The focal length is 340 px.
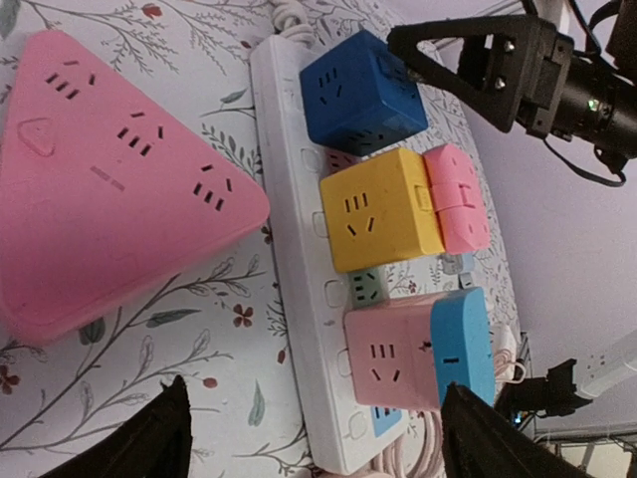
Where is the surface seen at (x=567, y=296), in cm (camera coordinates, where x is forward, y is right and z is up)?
(60.3, 55.9, -13.7)

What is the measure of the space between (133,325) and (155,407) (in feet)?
0.251

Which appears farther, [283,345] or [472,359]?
[283,345]

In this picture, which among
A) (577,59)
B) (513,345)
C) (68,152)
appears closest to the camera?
(68,152)

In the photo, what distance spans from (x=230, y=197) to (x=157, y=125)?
0.159ft

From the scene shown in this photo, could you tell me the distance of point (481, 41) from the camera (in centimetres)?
20.1

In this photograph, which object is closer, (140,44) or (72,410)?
(72,410)

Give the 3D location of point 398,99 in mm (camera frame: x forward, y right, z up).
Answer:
(188, 49, 81)

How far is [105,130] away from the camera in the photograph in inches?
4.51

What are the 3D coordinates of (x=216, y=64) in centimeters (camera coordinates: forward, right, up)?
(20.9, -6.9, 11.8)

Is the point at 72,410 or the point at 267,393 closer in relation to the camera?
the point at 72,410

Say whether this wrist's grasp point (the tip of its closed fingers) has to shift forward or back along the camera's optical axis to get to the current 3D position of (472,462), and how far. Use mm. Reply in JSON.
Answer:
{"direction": "back", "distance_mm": 21}

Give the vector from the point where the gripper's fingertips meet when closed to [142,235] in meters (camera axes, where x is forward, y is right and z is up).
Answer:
(0.021, -0.064, 0.051)

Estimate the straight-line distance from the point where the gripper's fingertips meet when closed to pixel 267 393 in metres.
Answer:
0.099

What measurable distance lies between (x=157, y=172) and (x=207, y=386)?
10.8cm

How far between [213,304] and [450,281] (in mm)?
308

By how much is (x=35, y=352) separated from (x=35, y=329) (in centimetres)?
5.0

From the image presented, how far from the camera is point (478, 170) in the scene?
62.7cm

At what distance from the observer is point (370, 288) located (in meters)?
0.219

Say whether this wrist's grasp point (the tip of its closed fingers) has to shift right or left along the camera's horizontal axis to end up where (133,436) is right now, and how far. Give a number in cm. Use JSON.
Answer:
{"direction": "left", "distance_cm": 4.2}

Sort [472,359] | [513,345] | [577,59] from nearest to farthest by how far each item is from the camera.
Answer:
[472,359] < [577,59] < [513,345]

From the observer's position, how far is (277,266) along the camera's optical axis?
0.202 m

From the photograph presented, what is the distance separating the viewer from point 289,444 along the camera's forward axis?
180 millimetres

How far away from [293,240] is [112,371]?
4.65 inches

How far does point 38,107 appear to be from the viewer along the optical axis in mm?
93

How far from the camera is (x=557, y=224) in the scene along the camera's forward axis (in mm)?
603

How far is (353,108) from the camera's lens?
7.48 inches
